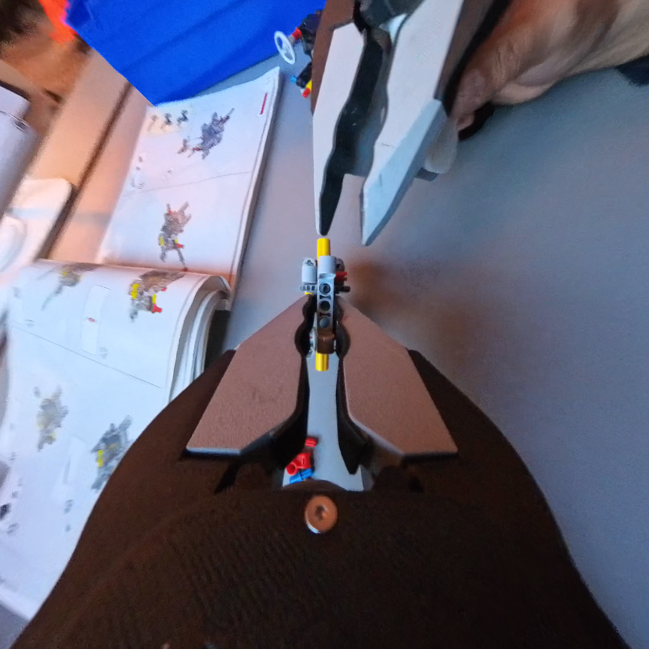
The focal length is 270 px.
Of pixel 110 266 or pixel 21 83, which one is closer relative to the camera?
pixel 110 266

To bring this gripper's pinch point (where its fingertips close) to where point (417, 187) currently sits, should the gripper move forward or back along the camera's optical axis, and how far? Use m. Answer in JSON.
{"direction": "forward", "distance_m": 0.057}

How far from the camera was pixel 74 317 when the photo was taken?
22.3 cm

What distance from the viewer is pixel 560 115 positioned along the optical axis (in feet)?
0.620

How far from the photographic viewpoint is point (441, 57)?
0.108 meters

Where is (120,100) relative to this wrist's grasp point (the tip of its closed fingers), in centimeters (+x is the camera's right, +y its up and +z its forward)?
(-30.5, 32.0, 25.5)

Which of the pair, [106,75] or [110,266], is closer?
[110,266]

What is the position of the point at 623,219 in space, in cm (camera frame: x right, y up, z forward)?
(17.6, 6.2, 16.0)

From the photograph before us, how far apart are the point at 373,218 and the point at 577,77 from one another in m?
0.204

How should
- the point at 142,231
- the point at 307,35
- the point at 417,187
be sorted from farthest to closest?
the point at 142,231
the point at 307,35
the point at 417,187

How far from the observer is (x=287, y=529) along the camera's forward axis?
48 millimetres

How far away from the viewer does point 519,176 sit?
186 mm

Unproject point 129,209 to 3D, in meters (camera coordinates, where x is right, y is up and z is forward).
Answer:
(-0.221, 0.130, 0.309)

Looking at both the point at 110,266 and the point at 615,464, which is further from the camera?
the point at 110,266

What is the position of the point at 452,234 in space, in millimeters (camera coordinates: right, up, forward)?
(89, 63, 191)

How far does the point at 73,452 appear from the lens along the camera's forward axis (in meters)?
0.232

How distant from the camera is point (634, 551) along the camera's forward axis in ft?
0.406

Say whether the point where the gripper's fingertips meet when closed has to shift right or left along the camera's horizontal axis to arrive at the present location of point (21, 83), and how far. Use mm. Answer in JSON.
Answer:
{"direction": "left", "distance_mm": 346}

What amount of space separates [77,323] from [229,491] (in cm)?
24.6

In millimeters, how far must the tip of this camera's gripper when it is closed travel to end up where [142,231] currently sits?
252

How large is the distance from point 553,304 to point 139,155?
44.7cm

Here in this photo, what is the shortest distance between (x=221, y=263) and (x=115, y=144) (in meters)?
0.304

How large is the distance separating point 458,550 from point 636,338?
176mm

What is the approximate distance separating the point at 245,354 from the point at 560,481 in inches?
6.63

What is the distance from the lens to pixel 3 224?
0.389 meters

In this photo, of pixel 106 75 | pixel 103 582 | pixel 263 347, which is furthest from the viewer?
pixel 106 75

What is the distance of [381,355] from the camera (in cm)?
9.3
